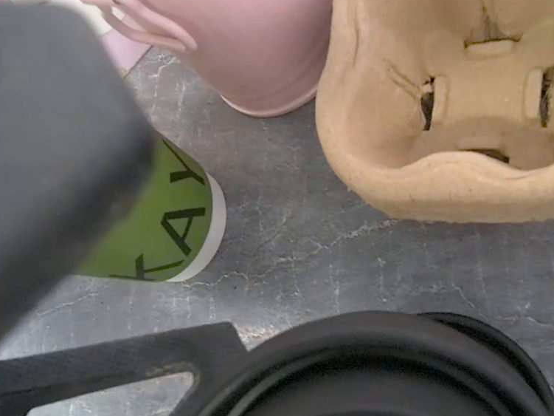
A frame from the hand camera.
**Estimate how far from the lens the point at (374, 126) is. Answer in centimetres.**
It's 19 cm away.

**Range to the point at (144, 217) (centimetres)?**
Around 22 cm.

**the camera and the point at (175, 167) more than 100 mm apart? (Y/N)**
Y.

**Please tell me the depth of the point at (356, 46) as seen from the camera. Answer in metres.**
About 0.19 m from the camera.

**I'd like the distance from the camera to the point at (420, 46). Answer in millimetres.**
It's roughly 205 mm from the lens.

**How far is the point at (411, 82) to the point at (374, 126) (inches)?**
Just about 1 in.

